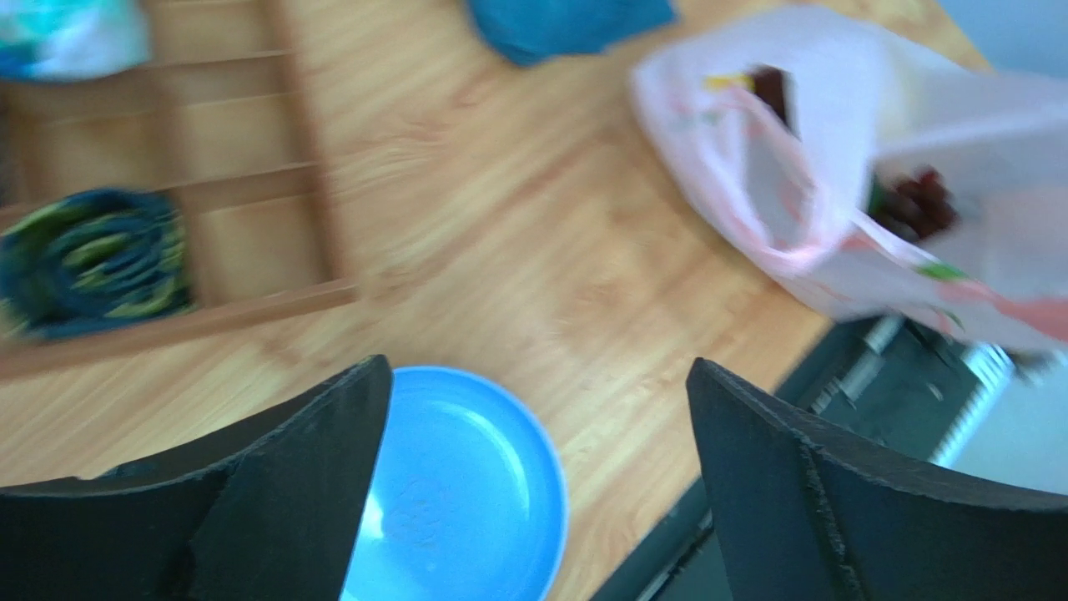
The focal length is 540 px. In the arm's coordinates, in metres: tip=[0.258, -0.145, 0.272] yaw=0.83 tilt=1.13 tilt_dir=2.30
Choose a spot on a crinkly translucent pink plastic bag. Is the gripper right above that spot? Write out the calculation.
Crinkly translucent pink plastic bag: at (815, 238)
Going straight down, the gripper lands at: (462, 413)
Error right in the image ≈ 0.164 m
Error up in the image ≈ 0.086 m
Image right, in the arm's axes = (cos(yaw), sin(yaw)) = (cos(0.83), sin(0.83)) = (0.675, 0.738)
Image up, in the arm's axes = (-sin(yaw), cos(yaw)) = (-0.738, 0.675)
Move = error right × image right + error up × image up = 0.164 × (0.675, 0.738) + 0.086 × (-0.738, 0.675) = (0.047, 0.179) m
New position = tip + move = (0.258, -0.145) + (0.047, 0.179) = (0.305, 0.034) m
Distance to move = √(0.047² + 0.179²) = 0.185 m
Lined up (within 0.02 m)? 0.185 ≥ 0.02, so no
